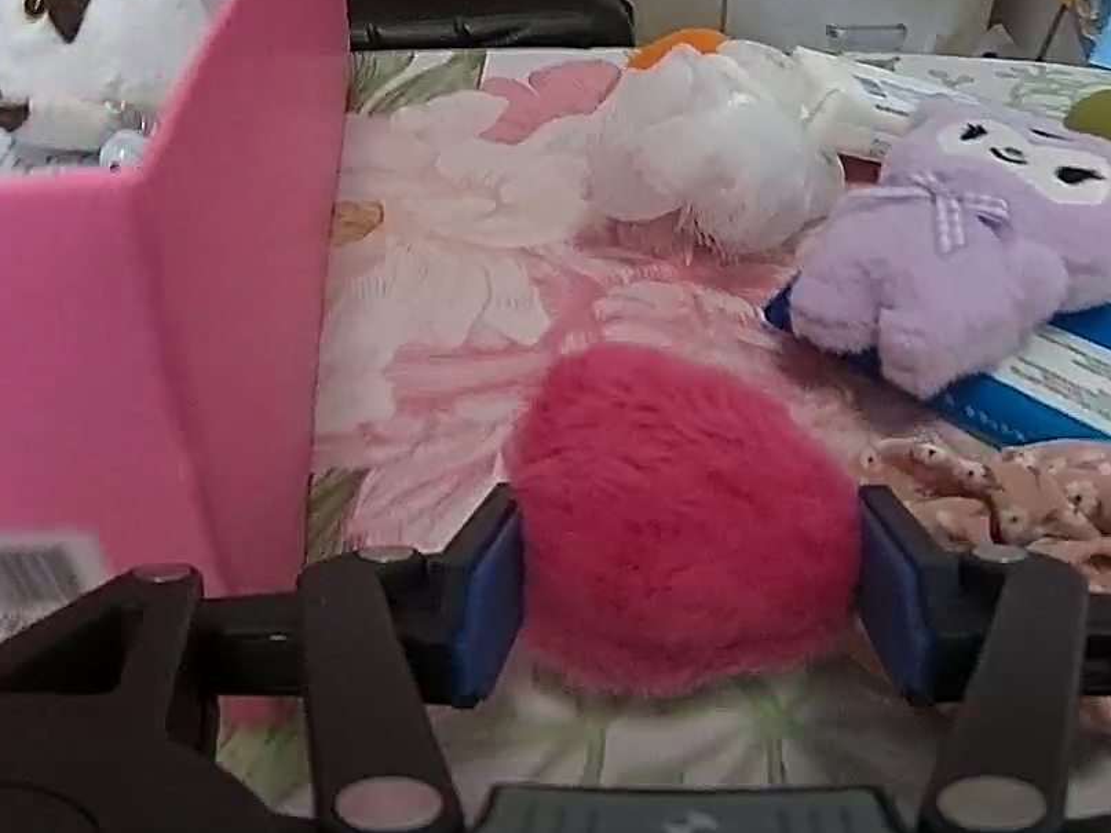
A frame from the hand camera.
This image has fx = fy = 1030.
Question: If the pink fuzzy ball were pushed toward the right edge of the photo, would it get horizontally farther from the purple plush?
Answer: no

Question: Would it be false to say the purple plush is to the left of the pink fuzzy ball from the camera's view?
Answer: yes

